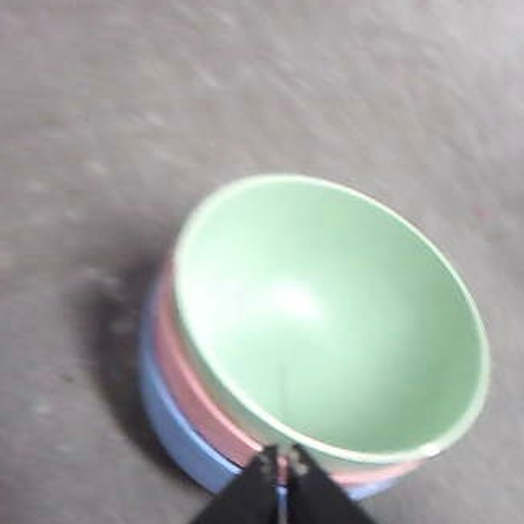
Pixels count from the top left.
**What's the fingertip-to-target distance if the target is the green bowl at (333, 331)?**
Approx. 284 mm

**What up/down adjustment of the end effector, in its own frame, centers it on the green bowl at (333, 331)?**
76 mm down

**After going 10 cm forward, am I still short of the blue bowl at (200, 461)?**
Yes

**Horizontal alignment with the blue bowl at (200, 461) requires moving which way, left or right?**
Left

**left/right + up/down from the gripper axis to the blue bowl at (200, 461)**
35 mm left, 89 mm down

